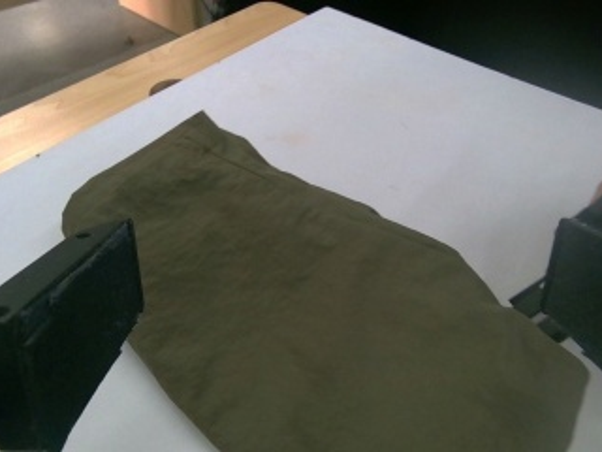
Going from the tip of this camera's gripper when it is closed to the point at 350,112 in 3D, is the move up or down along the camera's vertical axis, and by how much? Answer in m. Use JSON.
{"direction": "up", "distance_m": 0.109}

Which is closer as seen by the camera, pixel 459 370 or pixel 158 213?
pixel 459 370

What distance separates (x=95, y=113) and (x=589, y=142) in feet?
1.534

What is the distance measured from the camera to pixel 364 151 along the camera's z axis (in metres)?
0.350

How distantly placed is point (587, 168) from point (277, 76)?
0.977 feet

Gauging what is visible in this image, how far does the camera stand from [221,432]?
0.189 m

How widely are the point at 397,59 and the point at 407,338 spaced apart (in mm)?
350

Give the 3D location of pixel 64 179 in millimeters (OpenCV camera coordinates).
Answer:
(-179, -35, 306)

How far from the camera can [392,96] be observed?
0.406 metres

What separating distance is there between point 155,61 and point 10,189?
0.764ft

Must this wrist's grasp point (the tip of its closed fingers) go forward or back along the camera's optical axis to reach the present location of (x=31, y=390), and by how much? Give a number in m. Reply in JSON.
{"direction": "back", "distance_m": 0.054}

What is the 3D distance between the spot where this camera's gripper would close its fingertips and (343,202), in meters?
0.146

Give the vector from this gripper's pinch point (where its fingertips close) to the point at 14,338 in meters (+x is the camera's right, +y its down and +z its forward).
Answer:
(-0.048, 0.013, -0.057)

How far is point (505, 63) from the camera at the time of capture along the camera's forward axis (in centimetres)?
69.1

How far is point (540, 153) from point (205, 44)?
0.384 m

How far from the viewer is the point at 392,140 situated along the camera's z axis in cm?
36.2

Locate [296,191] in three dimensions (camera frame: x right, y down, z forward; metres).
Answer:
(-0.003, -0.021, 0.251)

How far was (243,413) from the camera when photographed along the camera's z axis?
0.192m

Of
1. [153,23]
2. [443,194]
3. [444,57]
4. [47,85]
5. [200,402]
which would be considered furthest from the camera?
[153,23]

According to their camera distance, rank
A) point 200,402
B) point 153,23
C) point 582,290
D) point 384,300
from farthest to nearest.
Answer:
point 153,23, point 384,300, point 200,402, point 582,290

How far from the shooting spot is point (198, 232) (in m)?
0.230

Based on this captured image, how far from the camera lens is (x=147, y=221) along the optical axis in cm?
22.7

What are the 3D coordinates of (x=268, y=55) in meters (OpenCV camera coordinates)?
(-0.036, -0.185, 0.442)

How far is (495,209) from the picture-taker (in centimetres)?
31.5

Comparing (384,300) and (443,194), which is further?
(443,194)

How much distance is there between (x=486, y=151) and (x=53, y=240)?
34.9 cm
